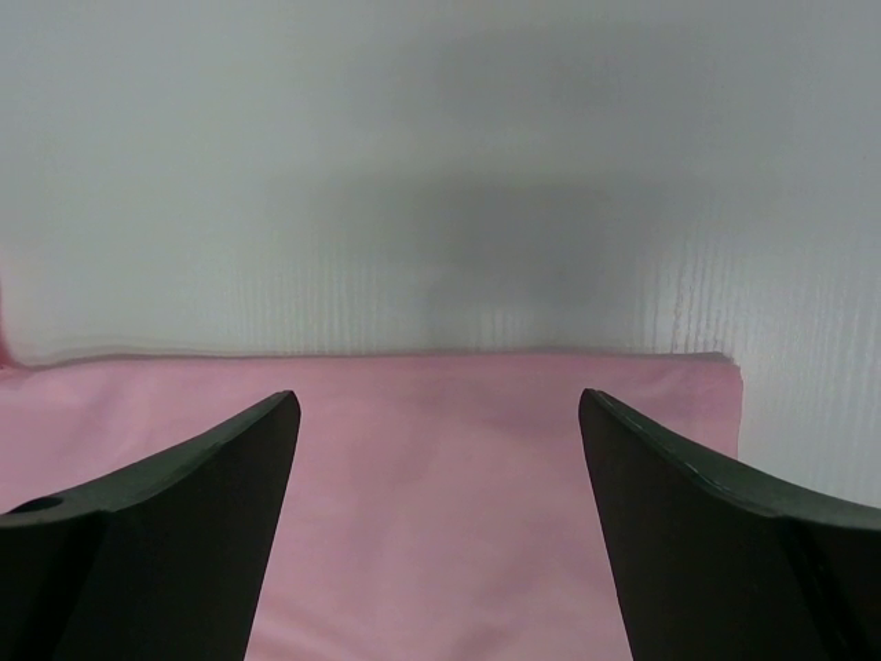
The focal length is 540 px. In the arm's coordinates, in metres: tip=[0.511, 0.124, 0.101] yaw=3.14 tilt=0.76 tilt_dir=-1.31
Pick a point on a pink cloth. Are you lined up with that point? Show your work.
Pink cloth: pixel (438, 537)
Where the gripper would land if it went straight down: (487, 348)
Gap right in the image ≈ -0.024 m
Gap up in the image ≈ -0.093 m
Image right, in the arm's axes = (cos(yaw), sin(yaw)) = (cos(3.14), sin(3.14)) = (-1.000, 0.002)
Image up, in the arm's axes = (-sin(yaw), cos(yaw)) = (-0.002, -1.000)
Move = gap right * image right + gap up * image up = -0.024 * (-1.000, 0.002) + (-0.093) * (-0.002, -1.000) = (0.024, 0.093) m
New position = tip + move = (0.511, 0.124) + (0.024, 0.093) = (0.535, 0.217) m
Distance to move = sqrt(0.024^2 + 0.093^2) = 0.096 m
Lined up (within 0.02 m)? 0.096 >= 0.02, so no
